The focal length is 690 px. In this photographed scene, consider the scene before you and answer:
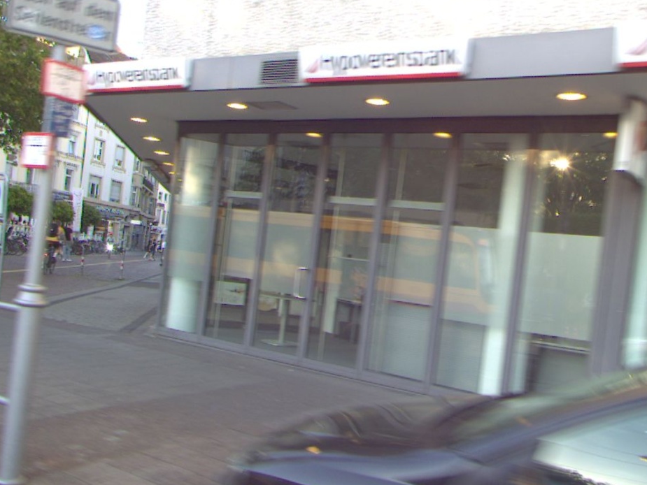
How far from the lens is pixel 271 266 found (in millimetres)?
9134

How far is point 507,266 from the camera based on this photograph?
720 centimetres

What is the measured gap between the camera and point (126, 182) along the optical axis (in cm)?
8321

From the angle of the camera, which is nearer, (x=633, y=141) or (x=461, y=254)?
(x=633, y=141)

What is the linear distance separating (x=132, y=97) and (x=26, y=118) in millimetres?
21880

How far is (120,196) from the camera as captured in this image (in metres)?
82.5

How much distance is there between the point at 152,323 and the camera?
40.3 ft

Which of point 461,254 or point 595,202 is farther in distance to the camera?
point 595,202

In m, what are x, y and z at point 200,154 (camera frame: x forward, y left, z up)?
(10.42, 1.76, 1.23)

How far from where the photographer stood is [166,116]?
387 inches

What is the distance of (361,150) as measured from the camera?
10.3 metres

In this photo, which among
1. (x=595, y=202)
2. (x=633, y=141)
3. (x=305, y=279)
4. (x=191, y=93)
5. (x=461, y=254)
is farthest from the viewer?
(x=595, y=202)

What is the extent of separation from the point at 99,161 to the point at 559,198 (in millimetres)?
73324

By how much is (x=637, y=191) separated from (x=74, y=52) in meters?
4.86

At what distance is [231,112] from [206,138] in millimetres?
1655

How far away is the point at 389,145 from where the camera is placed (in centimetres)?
813

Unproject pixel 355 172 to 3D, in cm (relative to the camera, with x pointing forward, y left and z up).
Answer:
(1271, -61, 121)

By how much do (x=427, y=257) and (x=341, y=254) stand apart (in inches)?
196

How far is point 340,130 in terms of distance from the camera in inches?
338

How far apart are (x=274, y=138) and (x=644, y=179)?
15.5 feet

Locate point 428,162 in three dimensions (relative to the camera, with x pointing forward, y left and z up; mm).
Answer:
(10533, -1621, 1178)

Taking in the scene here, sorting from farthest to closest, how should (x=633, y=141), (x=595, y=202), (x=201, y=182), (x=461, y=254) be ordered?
(x=595, y=202), (x=201, y=182), (x=461, y=254), (x=633, y=141)

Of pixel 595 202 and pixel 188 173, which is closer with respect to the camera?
pixel 188 173
